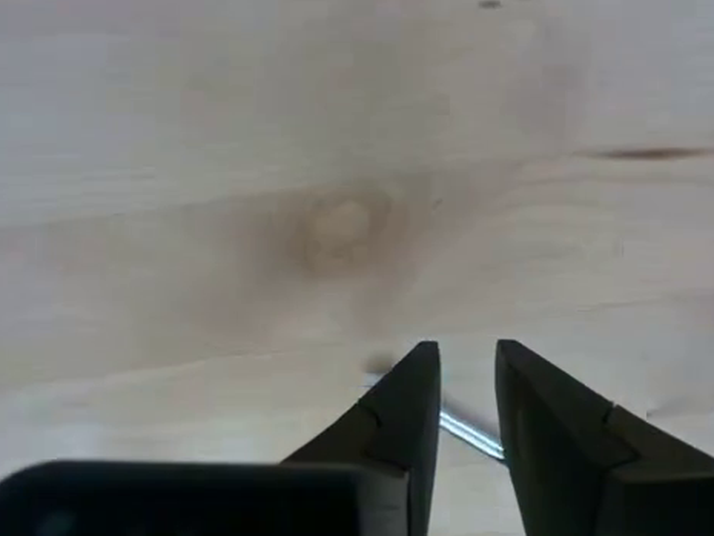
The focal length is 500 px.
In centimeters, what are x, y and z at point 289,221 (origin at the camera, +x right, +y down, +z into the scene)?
(-1.8, -1.2, 13.7)

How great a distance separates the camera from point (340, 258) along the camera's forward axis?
14.2cm

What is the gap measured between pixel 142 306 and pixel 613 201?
0.451 feet

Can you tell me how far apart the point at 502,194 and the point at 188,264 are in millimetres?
89

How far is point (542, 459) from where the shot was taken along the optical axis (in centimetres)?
7.3

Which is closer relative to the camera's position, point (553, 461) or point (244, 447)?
point (553, 461)

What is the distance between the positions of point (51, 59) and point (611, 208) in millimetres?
144

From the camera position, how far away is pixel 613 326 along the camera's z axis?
6.10 inches

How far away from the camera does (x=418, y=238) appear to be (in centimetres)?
13.9

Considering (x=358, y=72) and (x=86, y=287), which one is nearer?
(x=358, y=72)

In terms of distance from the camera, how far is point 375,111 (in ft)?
0.403

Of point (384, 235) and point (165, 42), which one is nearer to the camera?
point (165, 42)

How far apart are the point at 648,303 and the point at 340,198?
0.339 feet

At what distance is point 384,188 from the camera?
0.132 metres

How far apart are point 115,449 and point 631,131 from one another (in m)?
0.189

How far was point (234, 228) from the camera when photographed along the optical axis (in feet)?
0.451

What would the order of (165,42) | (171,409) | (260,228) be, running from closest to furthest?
(165,42)
(260,228)
(171,409)

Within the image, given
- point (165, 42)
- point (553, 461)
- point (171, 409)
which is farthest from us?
point (171, 409)

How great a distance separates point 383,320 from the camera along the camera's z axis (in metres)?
0.152

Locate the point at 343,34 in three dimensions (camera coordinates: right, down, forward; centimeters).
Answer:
(-0.3, -5.3, 11.4)

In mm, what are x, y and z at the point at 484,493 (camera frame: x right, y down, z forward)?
(51, 90, 193)

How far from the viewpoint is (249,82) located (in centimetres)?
11.9

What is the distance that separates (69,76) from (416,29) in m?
0.079
